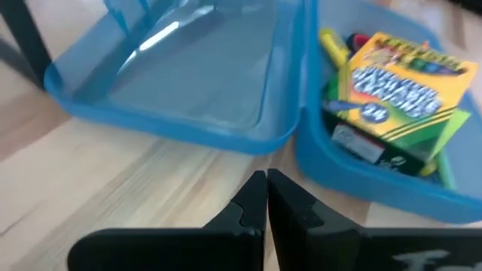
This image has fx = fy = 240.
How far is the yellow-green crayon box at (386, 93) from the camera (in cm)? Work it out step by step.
True size ≈ 6.9 cm
Opposite edges: (341, 69), (445, 125)
Size in the image = √((445 − 341)² + (125 − 69)²) = 118 px
Depth = focal length × true size / size in the image = 240 × 6.9 / 118 = 14.0 cm
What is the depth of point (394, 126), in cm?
13.6
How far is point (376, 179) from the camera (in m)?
0.128
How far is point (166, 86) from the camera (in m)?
0.176
